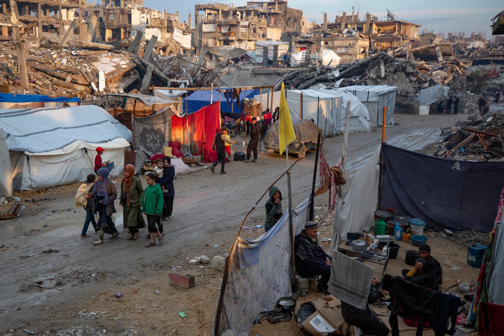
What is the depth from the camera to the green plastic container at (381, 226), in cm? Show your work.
Edge pixels: (380, 218), (380, 234)
Real size across the view ≈ 34.2 cm
Size in the image = 234 − 218 = 16 px
Focal length ≈ 400 px
Depth = focal length × real size / size in the image = 400 × 34.2 / 16 = 855.0 cm
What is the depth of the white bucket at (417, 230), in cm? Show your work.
Edge pixels: (409, 228), (423, 230)
Real size across the view ≈ 30.0 cm
Size in the image = √((423 − 409)² + (230 − 228)²) = 14 px
Depth = focal length × real size / size in the image = 400 × 30.0 / 14 = 857.1 cm
